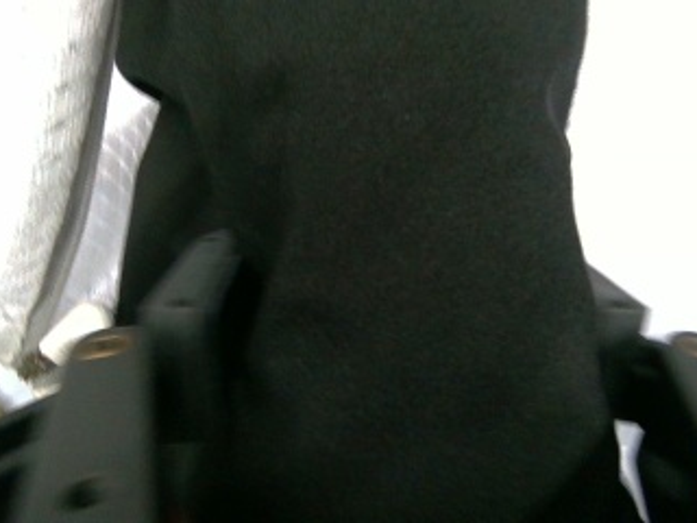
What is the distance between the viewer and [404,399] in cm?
6.0

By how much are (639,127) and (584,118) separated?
0.019 metres

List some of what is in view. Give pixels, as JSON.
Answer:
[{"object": "black garment", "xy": [395, 219]}]

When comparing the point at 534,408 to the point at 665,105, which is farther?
the point at 665,105

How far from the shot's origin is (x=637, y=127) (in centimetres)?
16.4

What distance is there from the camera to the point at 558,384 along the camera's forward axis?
0.192 feet

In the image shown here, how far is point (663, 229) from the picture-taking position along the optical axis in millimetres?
157

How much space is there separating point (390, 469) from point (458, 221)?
32 mm

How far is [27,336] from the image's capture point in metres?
0.128

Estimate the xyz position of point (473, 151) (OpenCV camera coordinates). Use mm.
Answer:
(16, -14, 61)

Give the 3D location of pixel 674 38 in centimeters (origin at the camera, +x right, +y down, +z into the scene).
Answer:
(11.8, -8.1, 17.2)

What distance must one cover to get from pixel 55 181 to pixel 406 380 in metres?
0.110

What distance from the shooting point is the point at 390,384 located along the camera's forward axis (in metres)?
0.060

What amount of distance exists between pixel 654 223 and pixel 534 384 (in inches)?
5.08

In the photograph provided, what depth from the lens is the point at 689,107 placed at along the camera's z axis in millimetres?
166

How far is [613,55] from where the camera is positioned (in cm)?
16.9

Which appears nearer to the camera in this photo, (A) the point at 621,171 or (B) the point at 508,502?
(B) the point at 508,502
